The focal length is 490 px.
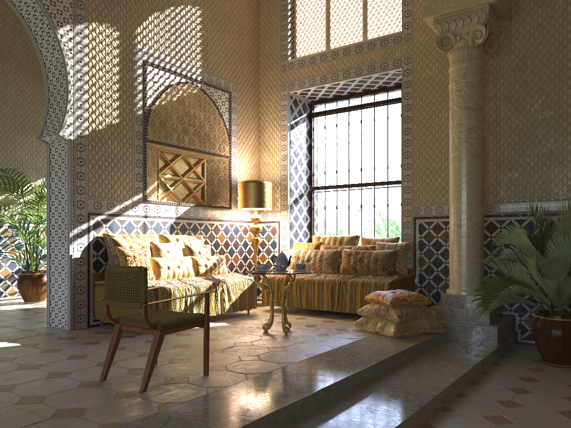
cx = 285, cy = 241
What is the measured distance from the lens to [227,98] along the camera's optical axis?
11163 millimetres

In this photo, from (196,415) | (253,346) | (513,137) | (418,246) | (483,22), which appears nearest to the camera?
(196,415)

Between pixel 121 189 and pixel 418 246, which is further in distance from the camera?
pixel 418 246

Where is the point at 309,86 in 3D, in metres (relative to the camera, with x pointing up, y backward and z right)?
(3.56, -11.30, 0.54)

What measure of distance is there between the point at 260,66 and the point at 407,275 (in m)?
6.36

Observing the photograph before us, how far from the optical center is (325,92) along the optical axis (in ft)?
38.3

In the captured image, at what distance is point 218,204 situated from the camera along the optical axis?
36.4ft

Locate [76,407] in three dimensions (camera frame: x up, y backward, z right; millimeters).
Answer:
(-1451, -4311, -1828)

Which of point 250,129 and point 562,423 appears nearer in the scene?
point 562,423

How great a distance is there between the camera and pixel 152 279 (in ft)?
27.7

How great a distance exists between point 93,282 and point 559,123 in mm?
8351

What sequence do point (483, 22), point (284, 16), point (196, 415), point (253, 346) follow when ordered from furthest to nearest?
1. point (284, 16)
2. point (483, 22)
3. point (253, 346)
4. point (196, 415)

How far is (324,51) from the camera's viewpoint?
11037mm

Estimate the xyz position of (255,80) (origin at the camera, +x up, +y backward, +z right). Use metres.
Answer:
(3.92, -12.00, -0.73)

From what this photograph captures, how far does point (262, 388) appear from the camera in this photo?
490 centimetres

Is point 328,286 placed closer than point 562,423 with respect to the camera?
No

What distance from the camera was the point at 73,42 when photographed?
8094mm

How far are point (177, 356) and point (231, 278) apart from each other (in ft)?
11.2

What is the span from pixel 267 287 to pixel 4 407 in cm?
419

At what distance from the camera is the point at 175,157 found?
1025 centimetres

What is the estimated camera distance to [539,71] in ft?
28.2

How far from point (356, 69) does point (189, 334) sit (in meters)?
6.65

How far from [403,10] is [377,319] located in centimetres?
636
